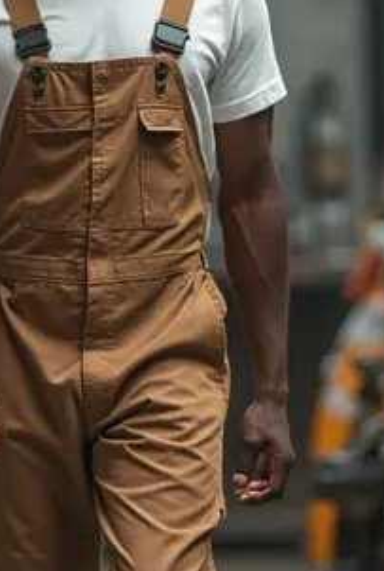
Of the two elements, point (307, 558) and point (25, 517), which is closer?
point (25, 517)

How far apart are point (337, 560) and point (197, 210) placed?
4.57 meters

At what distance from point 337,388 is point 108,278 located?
24.1 feet

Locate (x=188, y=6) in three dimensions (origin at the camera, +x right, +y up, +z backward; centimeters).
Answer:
(0, 35, -558)

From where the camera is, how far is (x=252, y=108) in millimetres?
5719

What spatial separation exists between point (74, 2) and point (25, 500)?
639 mm

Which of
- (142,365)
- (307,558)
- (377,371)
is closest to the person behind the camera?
(142,365)

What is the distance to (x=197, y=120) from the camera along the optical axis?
5.67m

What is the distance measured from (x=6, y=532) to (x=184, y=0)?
719 millimetres

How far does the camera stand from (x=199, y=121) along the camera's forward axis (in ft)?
18.6

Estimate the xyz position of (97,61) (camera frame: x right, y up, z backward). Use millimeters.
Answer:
(-119, 281, -5521)

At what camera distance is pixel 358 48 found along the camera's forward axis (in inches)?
640

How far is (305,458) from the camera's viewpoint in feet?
53.3

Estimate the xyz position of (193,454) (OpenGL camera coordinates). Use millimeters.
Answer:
(2, -215, -5579)

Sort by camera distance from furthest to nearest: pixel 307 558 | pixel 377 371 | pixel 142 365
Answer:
1. pixel 307 558
2. pixel 377 371
3. pixel 142 365

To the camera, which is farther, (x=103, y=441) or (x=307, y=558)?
(x=307, y=558)

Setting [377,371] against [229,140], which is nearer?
[229,140]

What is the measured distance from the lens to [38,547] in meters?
5.66

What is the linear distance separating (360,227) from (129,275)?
1049 cm

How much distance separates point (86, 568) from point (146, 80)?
68 cm

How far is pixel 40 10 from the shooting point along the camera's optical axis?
556 centimetres

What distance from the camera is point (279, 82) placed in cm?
575

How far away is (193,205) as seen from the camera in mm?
5669
